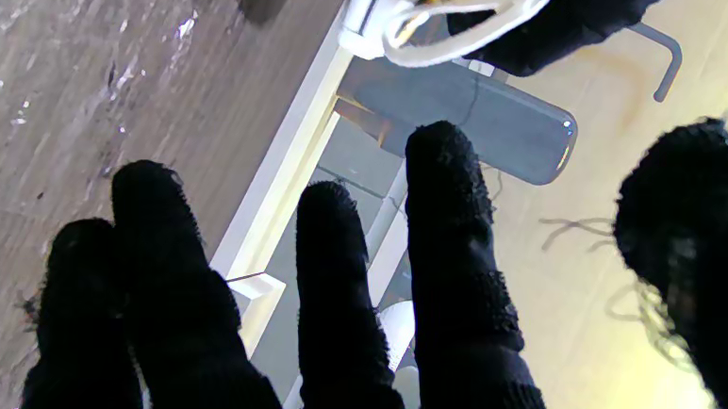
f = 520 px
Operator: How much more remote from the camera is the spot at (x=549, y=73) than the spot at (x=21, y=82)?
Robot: Compared with the spot at (x=21, y=82), the spot at (x=549, y=73) is farther from the lens by 421 mm.
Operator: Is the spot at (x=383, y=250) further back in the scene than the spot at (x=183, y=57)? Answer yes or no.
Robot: Yes.
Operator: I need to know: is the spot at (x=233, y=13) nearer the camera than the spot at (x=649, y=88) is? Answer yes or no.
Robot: Yes.
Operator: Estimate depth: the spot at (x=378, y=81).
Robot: The range from the camera to the spot at (x=378, y=81) is 586 mm.
